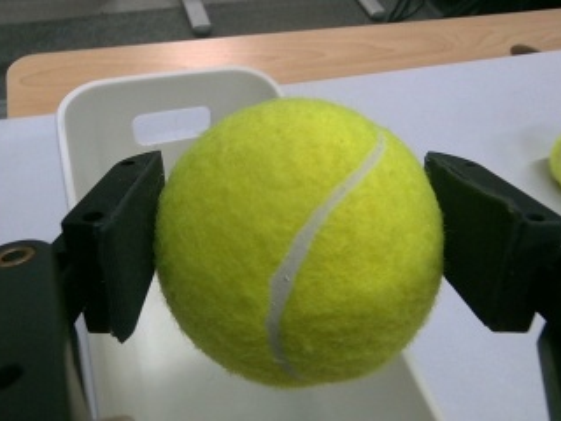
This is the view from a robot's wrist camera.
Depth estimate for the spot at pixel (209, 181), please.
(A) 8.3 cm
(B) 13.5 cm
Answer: A
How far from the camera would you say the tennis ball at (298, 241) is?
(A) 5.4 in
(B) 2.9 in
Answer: B
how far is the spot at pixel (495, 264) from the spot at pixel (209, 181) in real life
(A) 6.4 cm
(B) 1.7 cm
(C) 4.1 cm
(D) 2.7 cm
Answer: A
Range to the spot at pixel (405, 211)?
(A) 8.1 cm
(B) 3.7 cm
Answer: A
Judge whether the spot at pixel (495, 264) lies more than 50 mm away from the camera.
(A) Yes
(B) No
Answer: A
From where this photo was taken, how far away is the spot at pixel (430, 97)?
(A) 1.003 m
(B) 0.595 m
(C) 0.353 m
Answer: C
